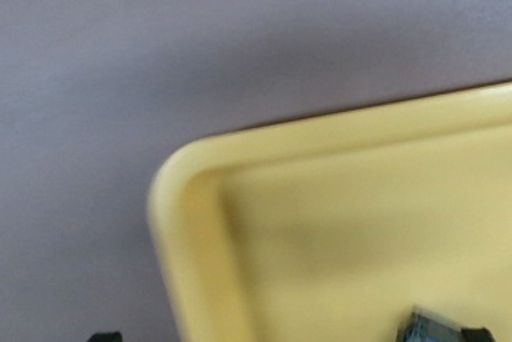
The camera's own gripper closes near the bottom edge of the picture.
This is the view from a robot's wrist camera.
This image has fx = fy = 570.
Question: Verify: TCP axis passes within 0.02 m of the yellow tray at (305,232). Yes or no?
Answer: Yes.

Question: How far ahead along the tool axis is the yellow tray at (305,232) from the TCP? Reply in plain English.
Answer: The yellow tray at (305,232) is 0.14 m ahead.

